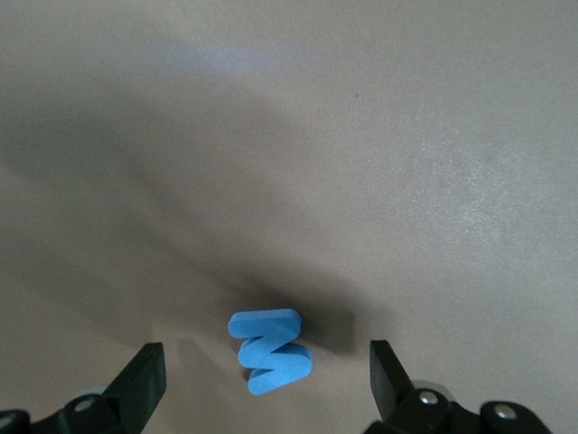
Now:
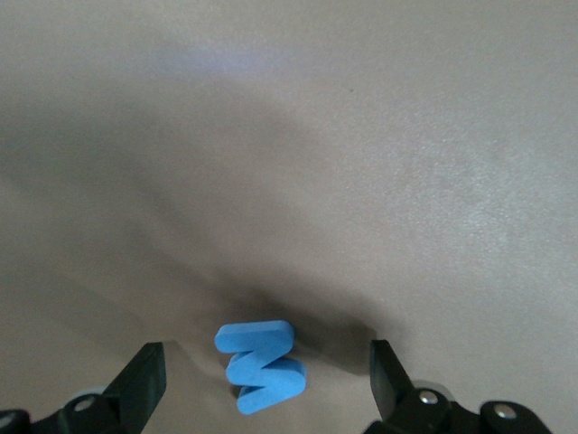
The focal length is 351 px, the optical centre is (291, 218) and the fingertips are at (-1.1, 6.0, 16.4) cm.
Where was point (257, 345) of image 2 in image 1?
[267, 331]
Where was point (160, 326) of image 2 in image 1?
[169, 313]
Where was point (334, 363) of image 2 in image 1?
[338, 348]
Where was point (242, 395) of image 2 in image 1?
[252, 377]
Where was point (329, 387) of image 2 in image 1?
[332, 370]
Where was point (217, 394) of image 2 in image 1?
[228, 377]
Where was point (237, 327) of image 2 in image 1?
[248, 315]
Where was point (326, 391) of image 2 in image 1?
[330, 374]
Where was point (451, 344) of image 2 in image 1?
[446, 332]
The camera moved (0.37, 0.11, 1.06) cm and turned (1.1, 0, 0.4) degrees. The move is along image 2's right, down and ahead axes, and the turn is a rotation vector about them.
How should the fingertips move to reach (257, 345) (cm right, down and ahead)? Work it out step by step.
Same point in image 1: (267, 331)
Lens distortion: small
Corrected for the turn = (267, 331) rotated by (-1.1, 0, -0.4) degrees = (268, 339)
Shift in x = 268 - 257 = 11 px
Pixels from centre = 268 - 291 = -23 px
Depth = (focal length × move right - pixels from centre × move ahead) / shift = (351 × 0.37 - (-23) × 1.06) / 11 = (129.87 - (-24.38)) / 11 = 154.25 / 11 = 14.0 cm
Right of the camera = (x - centre x) × depth / focal length = (257 - 291) × 14.0 / 351 = -1.4 cm
Down from the camera = (y - centre y) × depth / focal length = (345 - 218) × 14.0 / 351 = 5.1 cm
From the fingertips = (right, down, depth) - fingertips = (-1.4, 5.1, 14.0) - (-1.1, 6.0, 16.4) = (-0.3, -0.9, -2.4) cm
Between the fingers? maybe
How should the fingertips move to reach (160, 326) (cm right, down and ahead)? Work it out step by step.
Same point in image 1: (169, 313)
Lens distortion: small
Corrected for the turn = (169, 313) rotated by (-1.1, 0, -0.4) degrees = (169, 321)
Shift in x = 169 - 160 = 9 px, too small to triangulate
Depth ≈ 15.0 cm
Right of the camera = (x - centre x) × depth / focal length = (160 - 291) × 15.0 / 351 = -5.6 cm
Down from the camera = (y - centre y) × depth / focal length = (326 - 218) × 15.0 / 351 = 4.6 cm
From the fingertips = (right, down, depth) - fingertips = (-5.6, 4.6, 15.0) - (-1.1, 6.0, 16.4) = (-4.5, -1.4, -1.4) cm
Between the fingers? maybe
